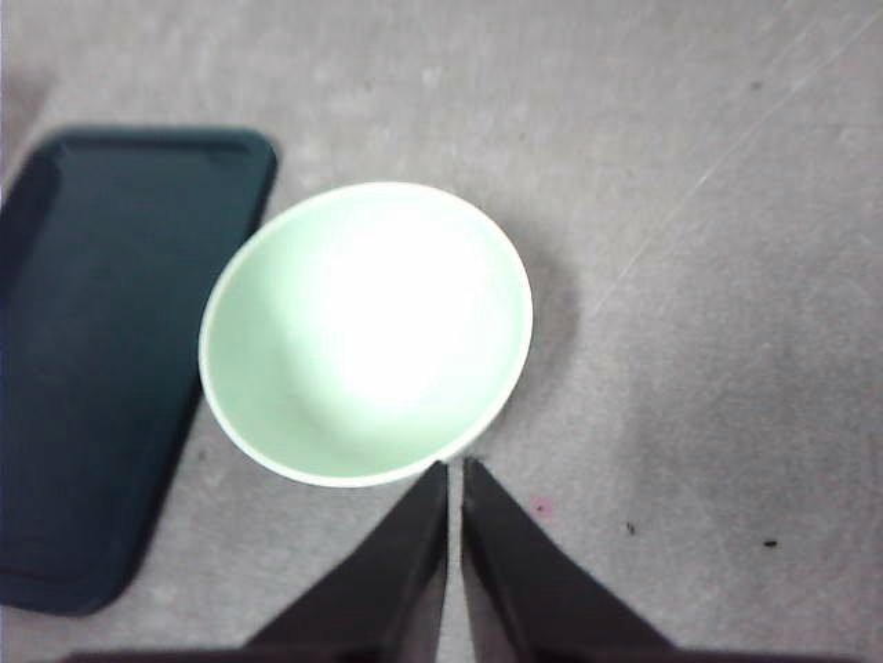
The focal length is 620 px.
[request] Not the length, the width: how wide is the green bowl? Round it.
[reply] approximately 13 cm
[request] Range to the green bowl? Round it.
[reply] approximately 31 cm
